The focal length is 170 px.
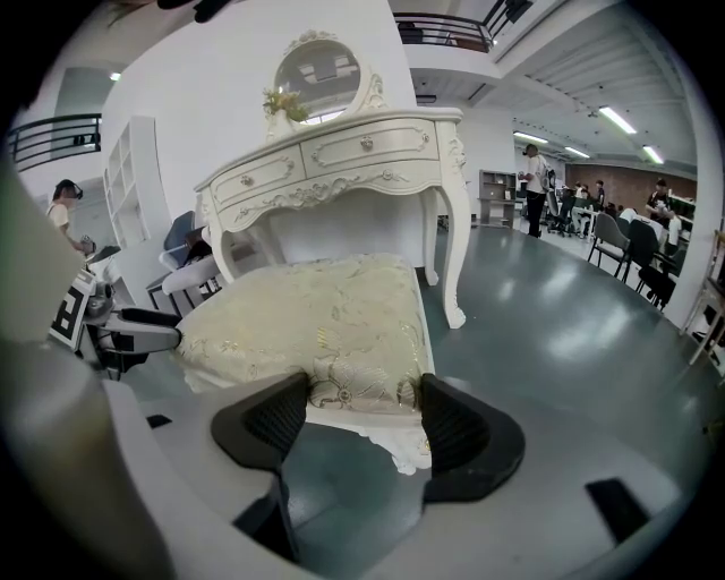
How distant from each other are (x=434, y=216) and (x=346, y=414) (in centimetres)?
87.6

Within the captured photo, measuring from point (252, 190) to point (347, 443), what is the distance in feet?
2.69

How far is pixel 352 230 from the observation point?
918mm

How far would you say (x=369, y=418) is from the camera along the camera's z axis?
9.3 cm

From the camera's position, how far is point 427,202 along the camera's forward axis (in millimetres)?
725

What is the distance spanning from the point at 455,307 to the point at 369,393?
2.089 feet

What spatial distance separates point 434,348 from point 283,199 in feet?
2.37

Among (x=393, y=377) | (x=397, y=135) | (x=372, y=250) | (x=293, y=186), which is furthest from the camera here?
(x=372, y=250)

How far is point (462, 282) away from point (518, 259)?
30.52 inches

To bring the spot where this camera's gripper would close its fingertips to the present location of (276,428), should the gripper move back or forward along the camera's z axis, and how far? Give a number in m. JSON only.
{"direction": "back", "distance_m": 0.046}

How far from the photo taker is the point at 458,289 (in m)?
0.88

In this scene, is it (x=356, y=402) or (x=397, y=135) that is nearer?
(x=356, y=402)

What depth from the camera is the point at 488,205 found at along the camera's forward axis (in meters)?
2.89

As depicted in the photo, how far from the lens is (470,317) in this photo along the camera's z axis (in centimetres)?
67.0

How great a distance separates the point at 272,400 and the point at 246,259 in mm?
1047

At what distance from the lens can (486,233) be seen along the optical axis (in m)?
1.98

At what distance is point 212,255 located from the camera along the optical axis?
64.3 centimetres

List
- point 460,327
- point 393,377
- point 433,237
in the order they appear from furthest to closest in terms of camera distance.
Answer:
point 433,237, point 460,327, point 393,377

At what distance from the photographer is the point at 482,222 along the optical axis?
9.678 feet

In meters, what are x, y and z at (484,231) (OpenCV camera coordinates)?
(1.822, -0.890, 2.130)

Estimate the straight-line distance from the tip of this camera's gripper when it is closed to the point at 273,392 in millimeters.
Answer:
53

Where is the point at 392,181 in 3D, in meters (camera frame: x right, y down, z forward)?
(0.088, -0.306, 0.423)

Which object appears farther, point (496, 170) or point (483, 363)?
point (496, 170)

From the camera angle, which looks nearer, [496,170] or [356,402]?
[356,402]

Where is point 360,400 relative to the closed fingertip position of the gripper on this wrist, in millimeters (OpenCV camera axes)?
(7, 13, -12)

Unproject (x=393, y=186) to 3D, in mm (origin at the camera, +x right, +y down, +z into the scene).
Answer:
(92, -295, 429)

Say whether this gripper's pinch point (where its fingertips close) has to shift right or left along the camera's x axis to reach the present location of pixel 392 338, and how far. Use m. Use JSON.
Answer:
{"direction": "right", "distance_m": 0.027}
